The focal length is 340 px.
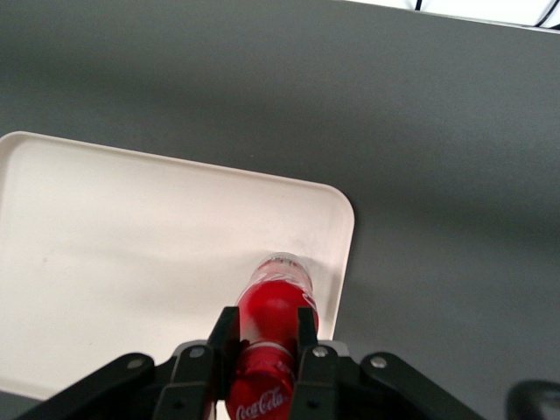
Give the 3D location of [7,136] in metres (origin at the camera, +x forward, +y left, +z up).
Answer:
(0.348, 0.288, 0.077)

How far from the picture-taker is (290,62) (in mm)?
336

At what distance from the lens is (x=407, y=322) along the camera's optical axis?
326mm

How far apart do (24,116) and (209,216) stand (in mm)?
225

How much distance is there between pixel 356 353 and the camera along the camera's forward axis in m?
0.328

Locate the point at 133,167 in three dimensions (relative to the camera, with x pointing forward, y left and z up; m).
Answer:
(0.343, 0.154, 0.044)

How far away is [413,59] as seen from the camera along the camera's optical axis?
32.9 centimetres

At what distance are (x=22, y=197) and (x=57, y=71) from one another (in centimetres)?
13.7

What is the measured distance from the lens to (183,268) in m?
0.339

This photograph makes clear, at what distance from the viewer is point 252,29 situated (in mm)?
339

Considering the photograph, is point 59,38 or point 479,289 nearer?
point 479,289

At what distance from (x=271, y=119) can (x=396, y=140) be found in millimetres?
125

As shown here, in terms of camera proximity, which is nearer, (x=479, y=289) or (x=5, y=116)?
(x=479, y=289)

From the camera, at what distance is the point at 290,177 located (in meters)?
0.334

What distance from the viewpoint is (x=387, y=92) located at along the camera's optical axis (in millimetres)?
330

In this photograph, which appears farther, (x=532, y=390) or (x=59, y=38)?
(x=59, y=38)

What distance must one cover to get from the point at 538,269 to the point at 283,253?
9.62 inches
